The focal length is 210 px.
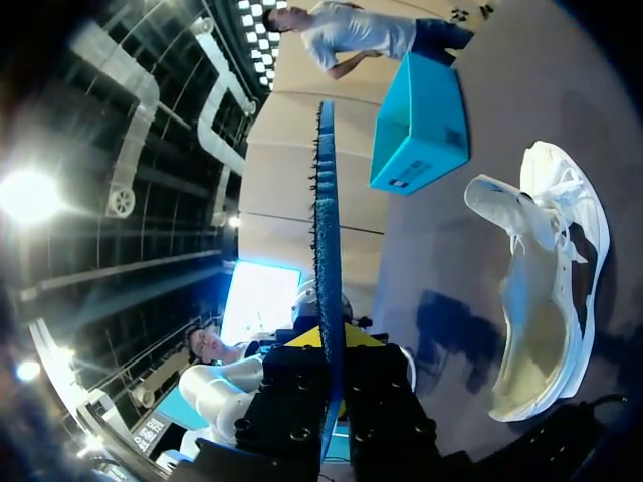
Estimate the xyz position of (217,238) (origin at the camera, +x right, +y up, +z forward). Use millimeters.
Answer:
(-3478, 248, 5534)

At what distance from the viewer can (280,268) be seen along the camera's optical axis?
193.9 cm

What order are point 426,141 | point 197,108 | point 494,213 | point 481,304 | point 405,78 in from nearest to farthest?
point 494,213
point 481,304
point 426,141
point 405,78
point 197,108

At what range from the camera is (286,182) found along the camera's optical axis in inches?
71.44

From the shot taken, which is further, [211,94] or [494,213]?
[211,94]

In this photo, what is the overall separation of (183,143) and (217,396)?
505.2cm

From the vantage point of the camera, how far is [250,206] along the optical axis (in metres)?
1.88

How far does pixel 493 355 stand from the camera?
216 millimetres

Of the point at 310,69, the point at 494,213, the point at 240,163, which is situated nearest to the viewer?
the point at 494,213

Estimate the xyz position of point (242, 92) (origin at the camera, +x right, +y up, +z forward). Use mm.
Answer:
(-2623, 4333, 4356)

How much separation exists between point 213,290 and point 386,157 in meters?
6.62

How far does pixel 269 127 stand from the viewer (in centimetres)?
170.4

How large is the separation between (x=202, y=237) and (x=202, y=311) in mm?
2258

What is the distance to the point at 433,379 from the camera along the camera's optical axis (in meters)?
0.35

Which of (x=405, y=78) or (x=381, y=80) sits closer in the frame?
(x=405, y=78)

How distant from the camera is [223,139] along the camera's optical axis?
177.65 inches

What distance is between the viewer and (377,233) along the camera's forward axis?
1.95m

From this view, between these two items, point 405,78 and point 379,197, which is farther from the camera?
point 379,197

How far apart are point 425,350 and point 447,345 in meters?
0.09

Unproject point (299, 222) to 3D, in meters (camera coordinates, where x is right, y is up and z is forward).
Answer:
(-0.332, 0.226, 1.922)

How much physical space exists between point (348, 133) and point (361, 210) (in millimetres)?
750

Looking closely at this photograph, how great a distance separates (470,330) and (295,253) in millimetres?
1820

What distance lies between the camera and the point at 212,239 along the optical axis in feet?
17.50
